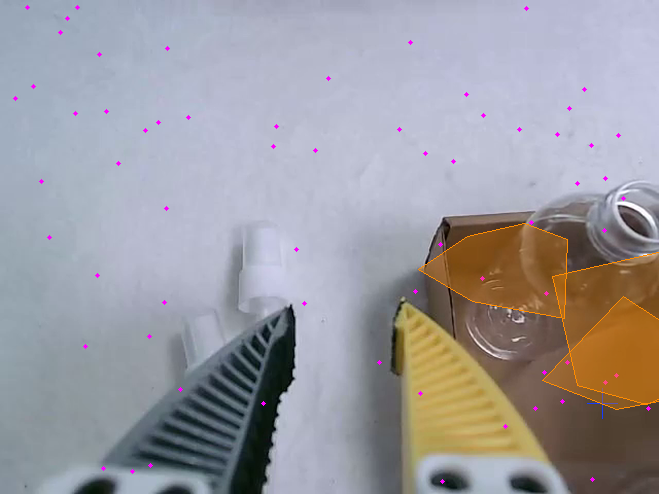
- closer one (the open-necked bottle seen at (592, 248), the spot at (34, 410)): open-necked bottle seen at (592, 248)
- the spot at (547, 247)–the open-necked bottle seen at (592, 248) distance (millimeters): 12
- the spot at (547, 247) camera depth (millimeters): 138
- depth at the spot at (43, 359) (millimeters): 214
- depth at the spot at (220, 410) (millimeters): 93
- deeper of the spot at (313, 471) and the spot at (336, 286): spot at (336, 286)
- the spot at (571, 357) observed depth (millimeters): 201
